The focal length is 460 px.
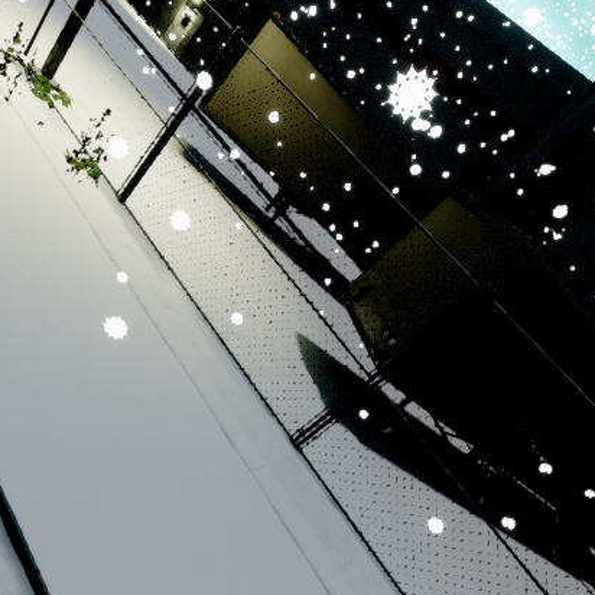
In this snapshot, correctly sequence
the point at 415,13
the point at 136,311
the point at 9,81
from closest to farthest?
the point at 136,311 → the point at 9,81 → the point at 415,13

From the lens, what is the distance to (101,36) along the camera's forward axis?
57.7 feet

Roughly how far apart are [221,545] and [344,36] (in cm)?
2646

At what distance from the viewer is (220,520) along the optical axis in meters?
3.83

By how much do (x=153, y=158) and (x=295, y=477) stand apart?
5.32 meters

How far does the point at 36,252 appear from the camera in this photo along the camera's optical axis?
15.5ft

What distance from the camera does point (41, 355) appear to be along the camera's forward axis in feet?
12.1

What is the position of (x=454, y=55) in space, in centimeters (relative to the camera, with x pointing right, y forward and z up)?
(672, 2303, 1046)

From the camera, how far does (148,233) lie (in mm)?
7649

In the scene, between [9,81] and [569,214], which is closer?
[9,81]

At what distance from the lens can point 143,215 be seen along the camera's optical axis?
805cm

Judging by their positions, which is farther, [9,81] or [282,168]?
[282,168]

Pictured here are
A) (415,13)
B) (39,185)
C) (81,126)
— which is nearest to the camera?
(39,185)

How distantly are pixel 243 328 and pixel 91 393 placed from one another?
4016mm

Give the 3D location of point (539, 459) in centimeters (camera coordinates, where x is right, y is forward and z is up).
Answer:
(478, 942, -329)

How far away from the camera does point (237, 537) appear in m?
3.82

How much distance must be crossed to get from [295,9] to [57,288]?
1053 inches

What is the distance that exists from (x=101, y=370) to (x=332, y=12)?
26440mm

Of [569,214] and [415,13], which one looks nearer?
[415,13]

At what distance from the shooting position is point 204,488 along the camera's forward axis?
3.99 m

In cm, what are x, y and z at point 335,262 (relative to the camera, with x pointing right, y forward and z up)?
(138, 1868, 127)

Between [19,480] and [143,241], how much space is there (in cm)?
502

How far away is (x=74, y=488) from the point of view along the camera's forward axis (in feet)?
9.83
